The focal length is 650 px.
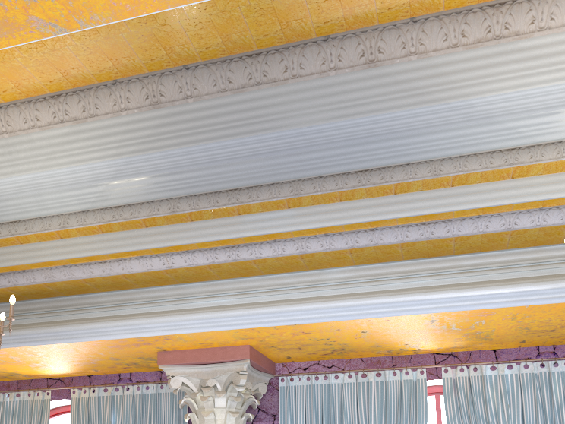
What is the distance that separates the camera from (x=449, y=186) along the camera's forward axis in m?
5.36

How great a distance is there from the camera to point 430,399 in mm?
7501

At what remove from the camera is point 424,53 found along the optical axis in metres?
4.97

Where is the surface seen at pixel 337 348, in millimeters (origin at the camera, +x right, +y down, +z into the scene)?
(598, 1442, 6887)

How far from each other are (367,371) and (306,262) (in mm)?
1999

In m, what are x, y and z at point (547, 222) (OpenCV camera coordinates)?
(2.09, 0.10, 5.36)

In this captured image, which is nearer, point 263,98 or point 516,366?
point 263,98

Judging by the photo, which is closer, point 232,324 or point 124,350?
point 232,324

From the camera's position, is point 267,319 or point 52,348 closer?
point 267,319

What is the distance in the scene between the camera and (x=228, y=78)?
527 cm

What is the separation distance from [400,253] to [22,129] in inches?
134

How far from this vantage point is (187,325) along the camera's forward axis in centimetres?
611

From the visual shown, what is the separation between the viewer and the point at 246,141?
539cm

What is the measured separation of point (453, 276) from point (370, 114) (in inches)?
65.6

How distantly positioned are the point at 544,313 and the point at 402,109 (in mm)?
2230

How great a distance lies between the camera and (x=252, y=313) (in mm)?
5950

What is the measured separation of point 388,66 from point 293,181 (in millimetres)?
1141

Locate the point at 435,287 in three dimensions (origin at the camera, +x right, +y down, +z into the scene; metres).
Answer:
(1.32, 0.65, 5.68)

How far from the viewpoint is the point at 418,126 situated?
17.2 ft

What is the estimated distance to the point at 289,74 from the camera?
17.0 feet

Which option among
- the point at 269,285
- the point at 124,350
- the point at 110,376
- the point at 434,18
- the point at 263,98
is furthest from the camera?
the point at 110,376

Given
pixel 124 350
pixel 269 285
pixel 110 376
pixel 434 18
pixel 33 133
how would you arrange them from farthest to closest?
pixel 110 376
pixel 124 350
pixel 269 285
pixel 33 133
pixel 434 18

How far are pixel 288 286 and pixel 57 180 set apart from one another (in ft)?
7.50
